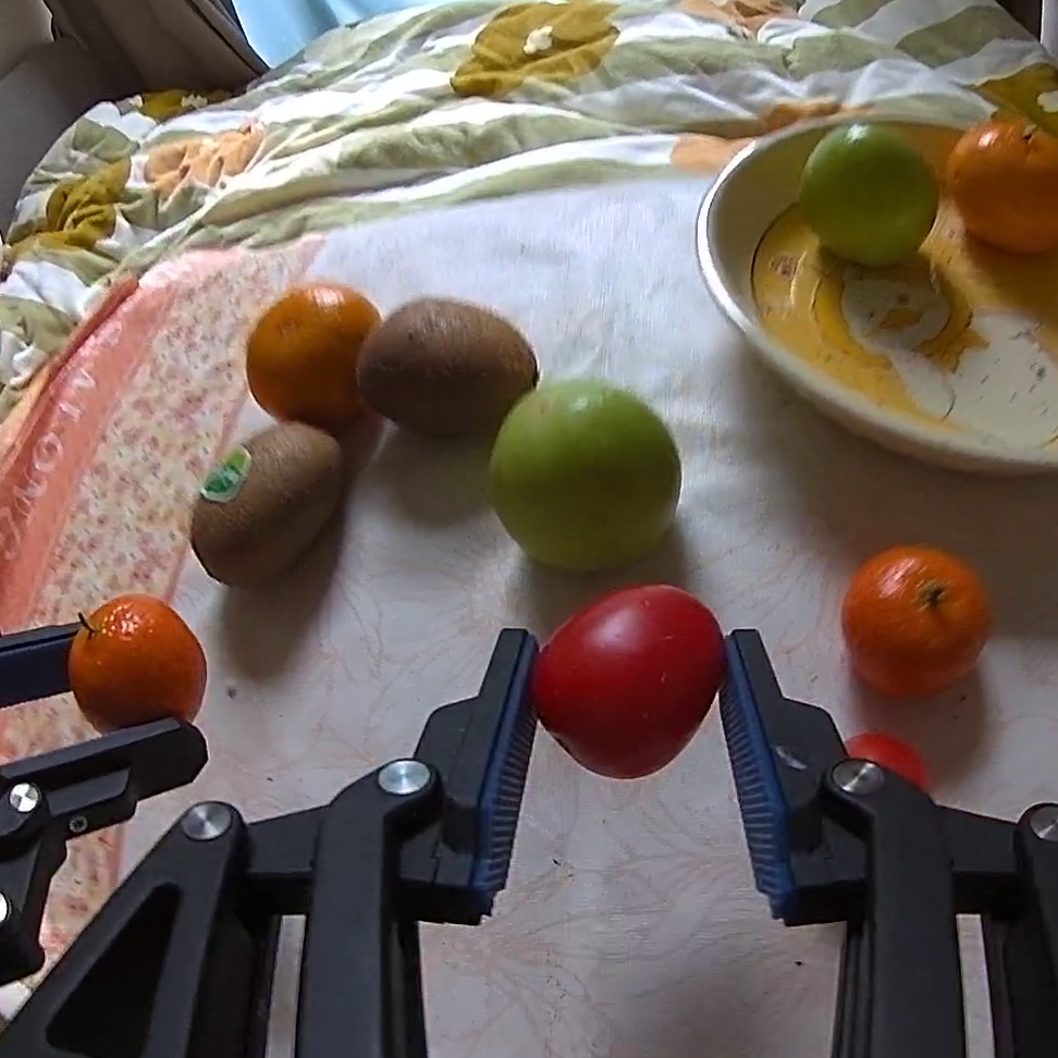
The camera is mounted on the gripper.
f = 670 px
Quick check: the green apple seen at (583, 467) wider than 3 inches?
No.
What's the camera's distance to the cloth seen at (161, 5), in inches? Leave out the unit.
34.8
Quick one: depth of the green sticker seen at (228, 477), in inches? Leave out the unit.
7.5
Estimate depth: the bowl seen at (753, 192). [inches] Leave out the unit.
9.8
